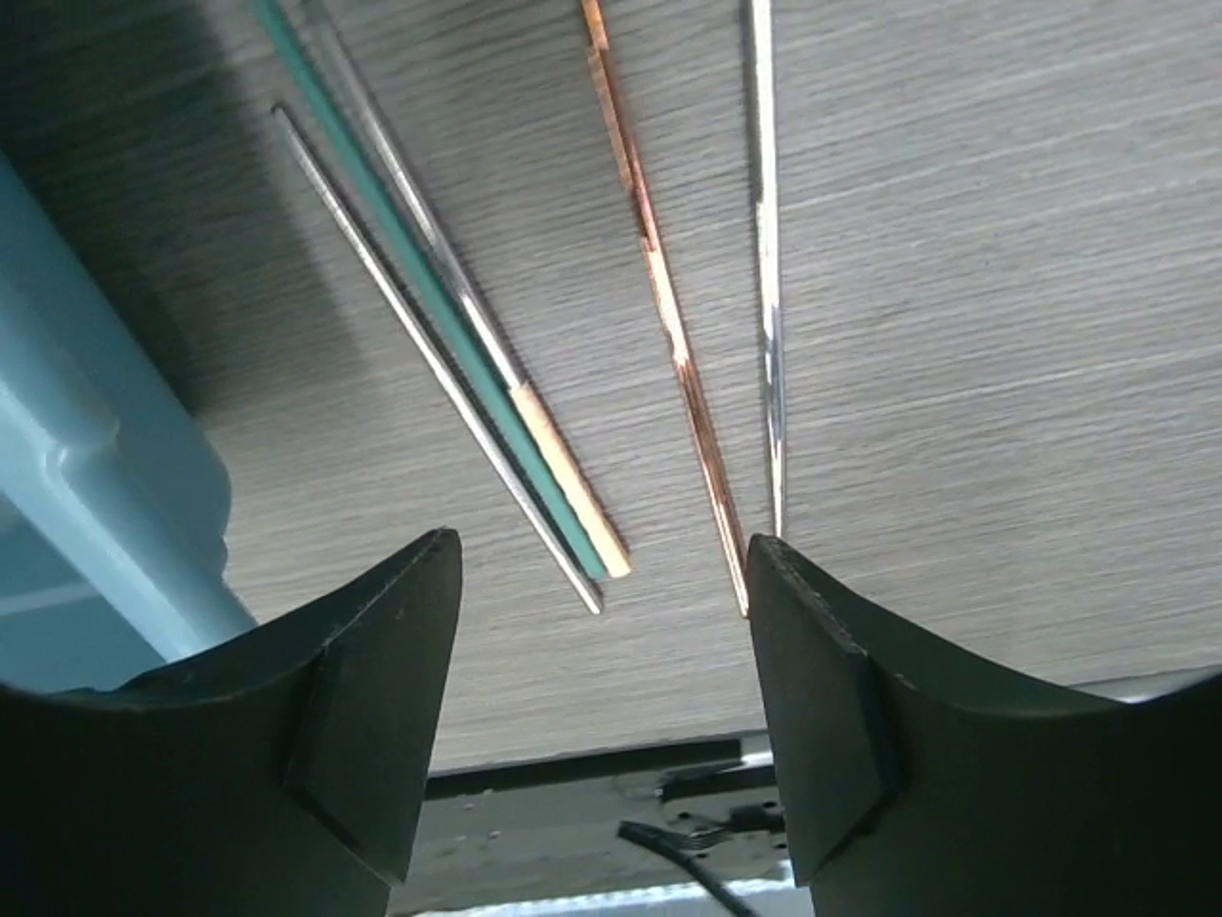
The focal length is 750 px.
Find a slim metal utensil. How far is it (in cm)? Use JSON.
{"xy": [417, 329], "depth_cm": 20.6}
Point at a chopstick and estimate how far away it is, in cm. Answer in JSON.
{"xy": [600, 48], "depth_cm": 16.6}
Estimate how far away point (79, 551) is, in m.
0.131
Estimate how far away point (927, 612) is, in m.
0.276
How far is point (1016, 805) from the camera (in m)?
0.054
